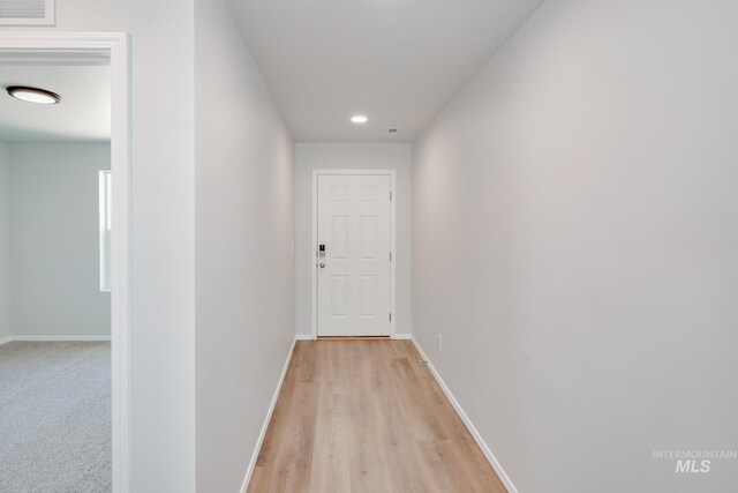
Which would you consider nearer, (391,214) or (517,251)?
(517,251)

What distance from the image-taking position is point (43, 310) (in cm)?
461

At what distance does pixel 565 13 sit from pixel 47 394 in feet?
14.5

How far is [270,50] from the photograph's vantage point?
2.14 metres

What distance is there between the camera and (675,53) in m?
1.00

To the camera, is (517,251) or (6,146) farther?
(6,146)

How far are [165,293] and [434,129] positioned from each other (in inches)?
113

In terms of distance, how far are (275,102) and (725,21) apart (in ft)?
9.02

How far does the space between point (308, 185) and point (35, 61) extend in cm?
321

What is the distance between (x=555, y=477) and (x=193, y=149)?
6.30 feet

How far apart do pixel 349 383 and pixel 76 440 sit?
193 cm

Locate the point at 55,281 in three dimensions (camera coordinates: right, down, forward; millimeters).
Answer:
(-3880, 429, 4602)

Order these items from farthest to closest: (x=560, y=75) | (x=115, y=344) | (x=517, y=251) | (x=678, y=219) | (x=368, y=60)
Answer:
(x=368, y=60)
(x=517, y=251)
(x=560, y=75)
(x=115, y=344)
(x=678, y=219)

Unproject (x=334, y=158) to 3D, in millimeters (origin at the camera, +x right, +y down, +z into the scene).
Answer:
(-415, -1069, 4531)

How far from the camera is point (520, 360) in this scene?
1858mm

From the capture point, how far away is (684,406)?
3.23 ft

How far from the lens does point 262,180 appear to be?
2492 millimetres

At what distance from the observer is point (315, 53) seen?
86.0 inches

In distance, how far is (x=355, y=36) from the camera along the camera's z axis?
198 cm

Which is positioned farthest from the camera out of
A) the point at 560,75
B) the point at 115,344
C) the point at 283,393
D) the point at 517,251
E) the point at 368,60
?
the point at 283,393

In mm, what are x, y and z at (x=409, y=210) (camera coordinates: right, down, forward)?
(504, -440, 4574)

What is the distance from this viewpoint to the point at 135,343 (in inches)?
51.6

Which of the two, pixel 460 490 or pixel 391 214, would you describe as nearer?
pixel 460 490
